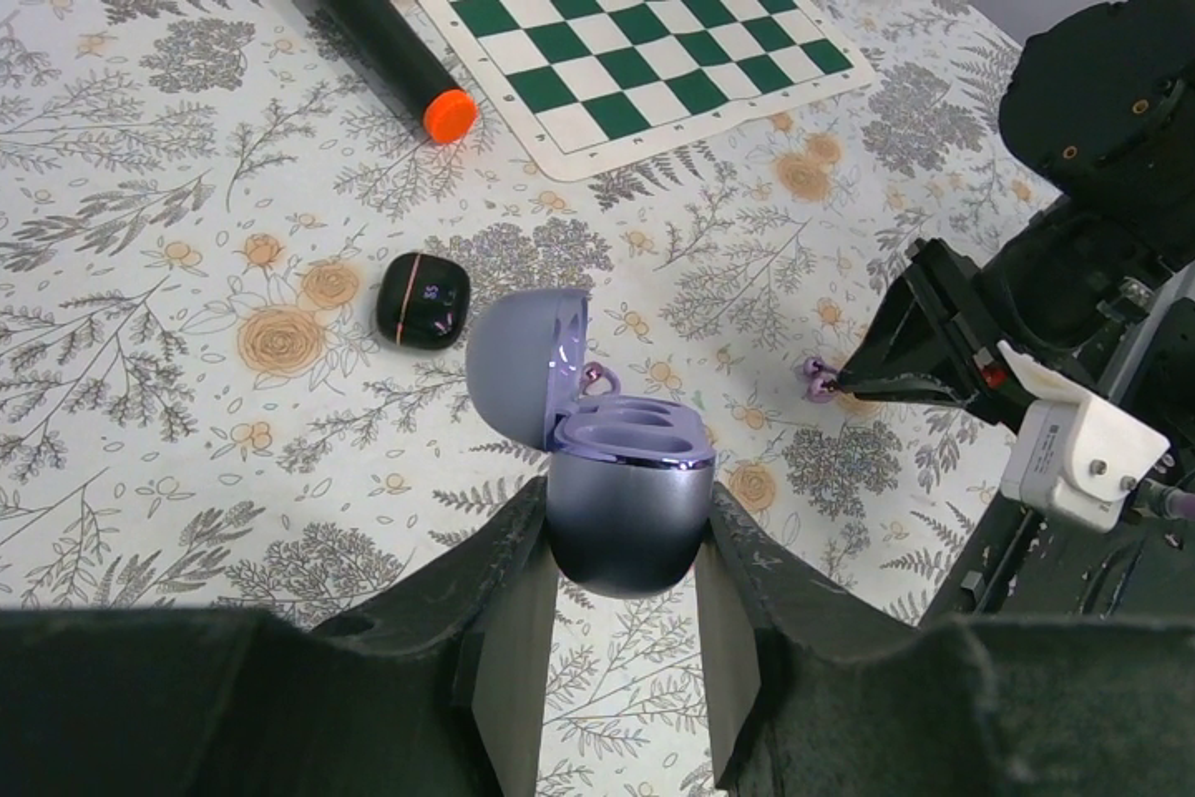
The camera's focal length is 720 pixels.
For the lid @ (526, 344), the width is 18 millimetres.
The distance between the lens and the lilac charging case is 110 millimetres.
